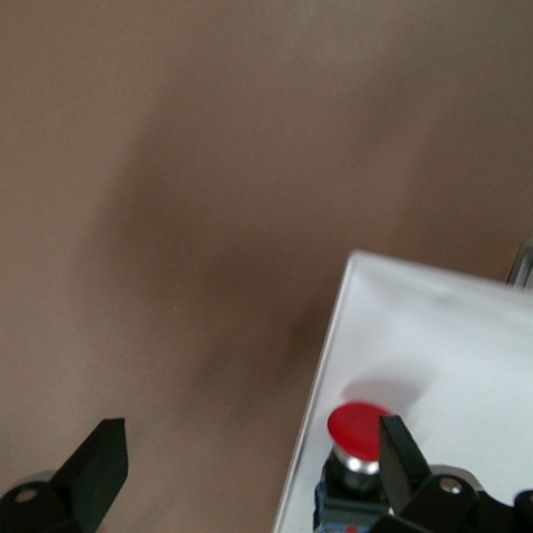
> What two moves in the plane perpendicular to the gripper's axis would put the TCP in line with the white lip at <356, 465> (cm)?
right 4.4 cm; down 2.9 cm
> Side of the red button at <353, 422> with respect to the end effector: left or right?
right
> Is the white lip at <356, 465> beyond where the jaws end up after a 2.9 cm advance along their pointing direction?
nope
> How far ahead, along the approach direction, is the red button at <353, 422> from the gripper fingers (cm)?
3.5 cm
